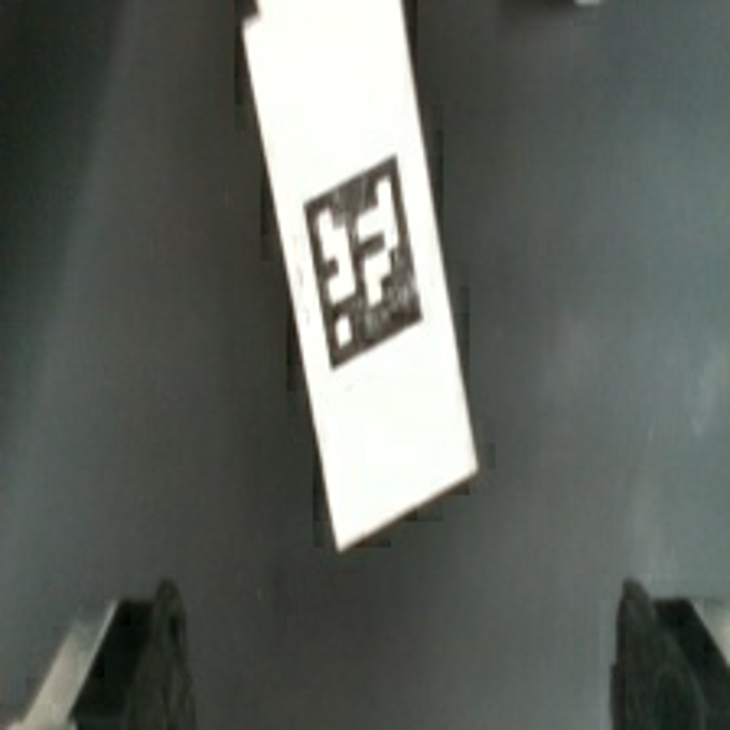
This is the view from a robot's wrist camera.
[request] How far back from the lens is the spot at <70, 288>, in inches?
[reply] 5.0 inches.
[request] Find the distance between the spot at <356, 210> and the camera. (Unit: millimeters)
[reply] 102 millimeters.
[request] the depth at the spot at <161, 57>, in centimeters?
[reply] 12.6 centimeters.
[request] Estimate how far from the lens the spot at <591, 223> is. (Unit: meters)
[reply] 0.135 meters.
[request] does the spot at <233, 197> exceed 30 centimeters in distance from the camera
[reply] No.
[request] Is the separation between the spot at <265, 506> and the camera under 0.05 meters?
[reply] No.
